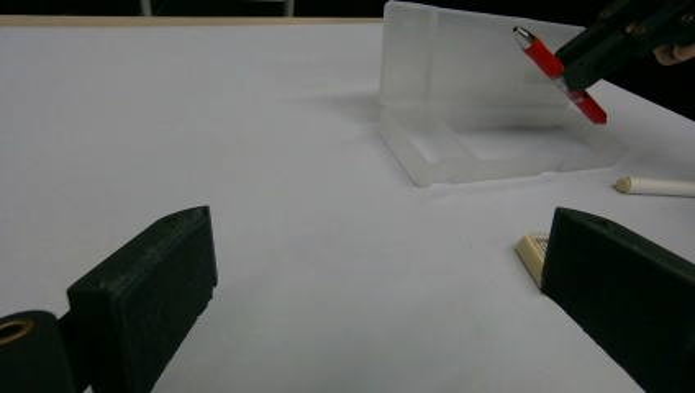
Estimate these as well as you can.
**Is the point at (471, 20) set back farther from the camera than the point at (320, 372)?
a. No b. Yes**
b

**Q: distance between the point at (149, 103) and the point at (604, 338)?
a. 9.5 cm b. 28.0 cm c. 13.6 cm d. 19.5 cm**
b

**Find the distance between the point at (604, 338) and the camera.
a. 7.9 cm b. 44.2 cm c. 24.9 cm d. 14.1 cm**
a

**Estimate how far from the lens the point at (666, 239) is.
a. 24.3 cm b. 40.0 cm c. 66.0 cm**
a

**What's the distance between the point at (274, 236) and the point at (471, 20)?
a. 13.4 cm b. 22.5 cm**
b

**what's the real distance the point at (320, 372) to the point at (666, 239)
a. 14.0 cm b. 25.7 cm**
b

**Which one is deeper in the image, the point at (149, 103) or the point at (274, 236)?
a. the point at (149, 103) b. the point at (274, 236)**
a

